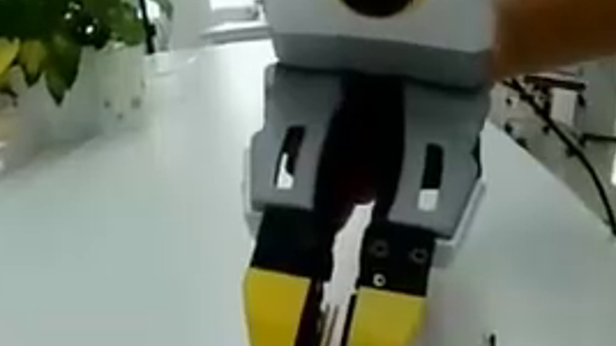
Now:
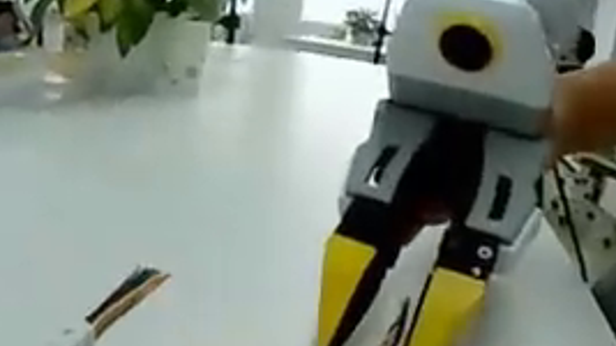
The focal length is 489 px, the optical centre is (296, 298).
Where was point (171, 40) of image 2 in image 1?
[105, 74]
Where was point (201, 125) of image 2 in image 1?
[165, 159]
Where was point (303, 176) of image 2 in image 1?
hidden
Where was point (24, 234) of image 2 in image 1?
out of view
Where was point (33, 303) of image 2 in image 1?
out of view
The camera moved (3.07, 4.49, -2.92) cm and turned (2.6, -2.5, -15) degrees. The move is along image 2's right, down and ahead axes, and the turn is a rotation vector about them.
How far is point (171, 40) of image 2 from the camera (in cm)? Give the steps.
Match in image 1: (105, 74)
Lens distortion: too large to triangulate
Depth ≈ 60.4 cm
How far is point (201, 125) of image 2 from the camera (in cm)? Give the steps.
Match in image 1: (165, 159)
Lens distortion: too large to triangulate
Depth ≈ 51.4 cm
